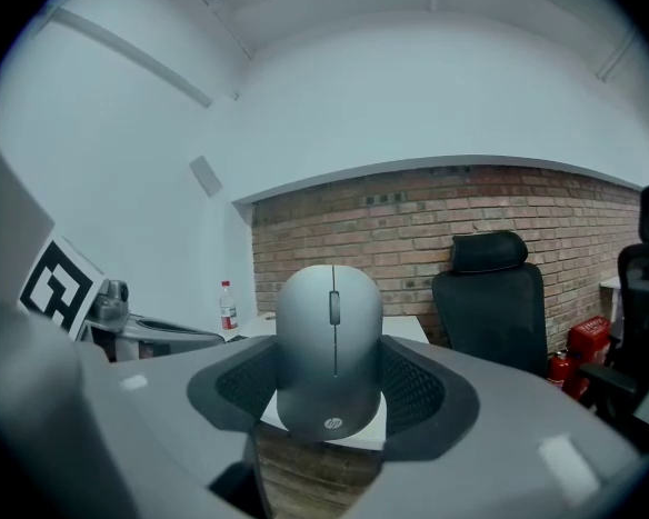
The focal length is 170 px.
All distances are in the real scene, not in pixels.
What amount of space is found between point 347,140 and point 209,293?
103.4 cm

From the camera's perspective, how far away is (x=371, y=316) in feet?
0.287

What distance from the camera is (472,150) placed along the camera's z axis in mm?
470

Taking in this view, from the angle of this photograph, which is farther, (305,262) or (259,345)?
(305,262)

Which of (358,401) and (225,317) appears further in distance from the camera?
(225,317)

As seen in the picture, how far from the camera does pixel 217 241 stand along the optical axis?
2.735 ft

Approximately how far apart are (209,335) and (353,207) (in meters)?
0.773

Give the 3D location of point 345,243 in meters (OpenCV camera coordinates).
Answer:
(0.099, -0.076, 0.809)

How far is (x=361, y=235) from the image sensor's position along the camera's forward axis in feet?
2.561

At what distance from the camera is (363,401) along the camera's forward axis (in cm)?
7.6

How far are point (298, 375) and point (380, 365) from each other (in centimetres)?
4.6

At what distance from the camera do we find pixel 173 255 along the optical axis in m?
0.664

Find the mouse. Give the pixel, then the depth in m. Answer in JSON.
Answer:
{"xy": [331, 349], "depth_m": 0.079}

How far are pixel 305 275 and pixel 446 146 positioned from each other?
804 mm

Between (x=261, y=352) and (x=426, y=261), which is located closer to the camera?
(x=261, y=352)

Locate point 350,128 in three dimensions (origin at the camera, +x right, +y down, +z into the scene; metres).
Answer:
(0.115, -0.598, 0.647)

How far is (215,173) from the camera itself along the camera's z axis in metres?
0.805

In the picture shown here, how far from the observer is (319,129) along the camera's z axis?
69.8cm
